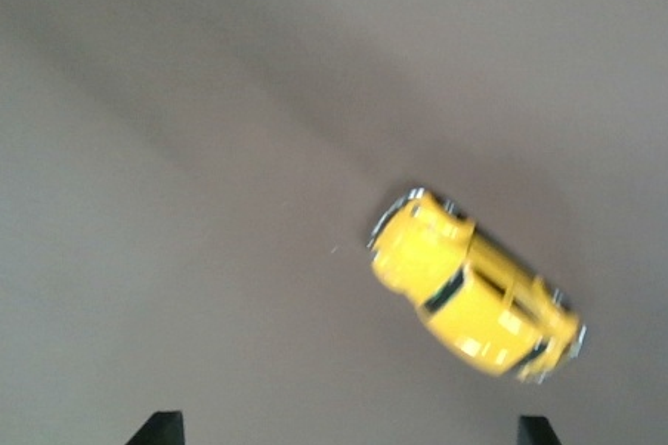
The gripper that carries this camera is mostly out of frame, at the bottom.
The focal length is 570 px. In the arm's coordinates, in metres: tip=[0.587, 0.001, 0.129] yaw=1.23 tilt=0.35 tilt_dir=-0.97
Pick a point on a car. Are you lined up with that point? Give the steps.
Car: at (478, 283)
Going straight down, the gripper lands at: (415, 264)
Offset right in the image ~ 0.028 m
Offset up in the image ~ -0.005 m
Image right, in the arm's axes = (cos(yaw), sin(yaw)) = (cos(1.23), sin(1.23)) = (0.334, 0.942)
Image up, in the arm's axes = (-sin(yaw), cos(yaw)) = (-0.942, 0.334)
Move = offset right * image right + offset up * image up = 0.028 * (0.334, 0.942) + (-0.005) * (-0.942, 0.334) = (0.014, 0.025) m
Target = tip + move = (0.587, 0.001) + (0.014, 0.025) = (0.601, 0.026) m
Distance to move = sqrt(0.014**2 + 0.025**2) = 0.029 m
Lined up (within 0.02 m)? 0.029 >= 0.02, so no
